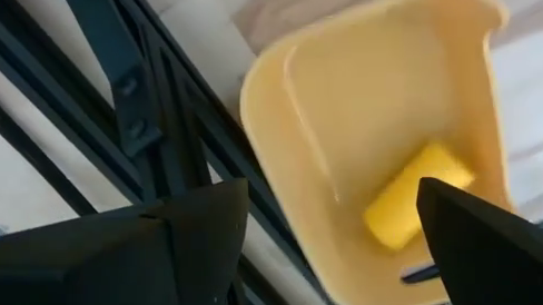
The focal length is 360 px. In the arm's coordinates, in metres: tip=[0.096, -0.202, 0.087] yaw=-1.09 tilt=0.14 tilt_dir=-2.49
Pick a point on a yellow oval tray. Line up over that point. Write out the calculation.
Yellow oval tray: at (307, 96)
Spot straight below the gripper: (315, 80)
Offset right in the image ≈ -0.004 m
Offset up in the image ≈ -0.009 m
Image right, in the arm's axes = (cos(yaw), sin(yaw)) = (cos(-1.09), sin(-1.09)) = (0.462, -0.887)
Image up, in the arm's axes = (-sin(yaw), cos(yaw)) = (0.887, 0.462)
Move = offset right * image right + offset up * image up = -0.004 * (0.462, -0.887) + (-0.009) * (0.887, 0.462) = (-0.010, -0.001) m
Target = tip + move = (0.096, -0.202) + (-0.010, -0.001) = (0.086, -0.203) m
Distance to move = sqrt((-0.010)^2 + (-0.001)^2) = 0.010 m
Already lined up (within 0.02 m)? 0.010 < 0.02, so yes
